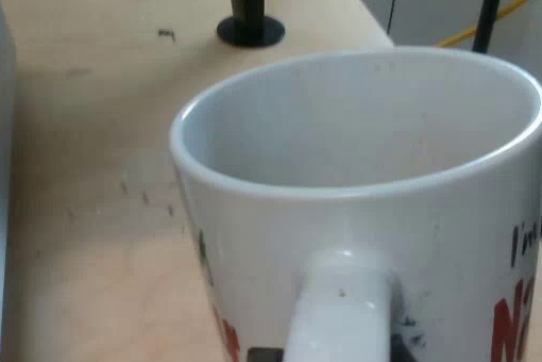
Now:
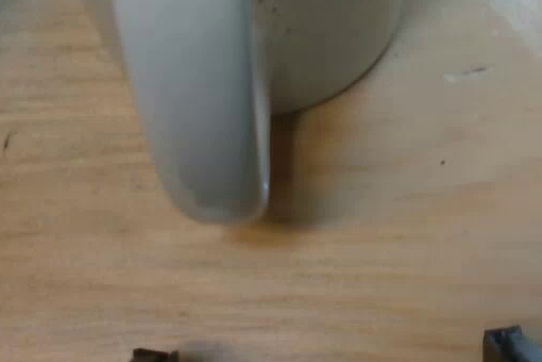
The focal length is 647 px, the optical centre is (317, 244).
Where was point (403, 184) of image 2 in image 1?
out of view
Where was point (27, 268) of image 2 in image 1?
out of view
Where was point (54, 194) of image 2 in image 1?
out of view
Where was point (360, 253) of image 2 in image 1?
out of view
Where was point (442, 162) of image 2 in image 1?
out of view
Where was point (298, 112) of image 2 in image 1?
out of view
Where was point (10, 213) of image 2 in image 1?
out of view
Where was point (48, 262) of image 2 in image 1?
out of view
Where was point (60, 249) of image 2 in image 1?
out of view
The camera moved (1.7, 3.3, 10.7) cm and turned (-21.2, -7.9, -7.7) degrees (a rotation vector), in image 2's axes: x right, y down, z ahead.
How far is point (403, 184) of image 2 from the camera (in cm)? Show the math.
Match in image 1: out of view, so can't triangulate
Depth: about 15.0 cm
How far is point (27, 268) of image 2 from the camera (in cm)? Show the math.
Match in image 1: out of view, so can't triangulate
Depth: about 14.1 cm
